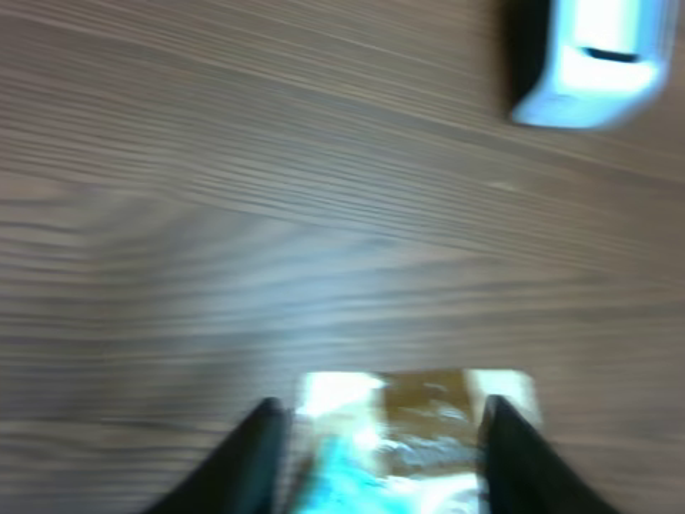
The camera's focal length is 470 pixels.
(1) Tell me how far into the scene the spot at pixel (17, 414) sits, measured from the camera.
A. 480 millimeters
B. 119 millimeters
C. 239 millimeters
D. 961 millimeters
Solution: C
(2) Would you say the spot at pixel (684, 206) is behind the spot at pixel (353, 356), depth-wise, from the camera's view?
A. Yes
B. No
Solution: A
(3) Tell me if the spot at pixel (488, 289) is nearer to the camera than 210 millimeters.
A. No
B. Yes
Solution: A
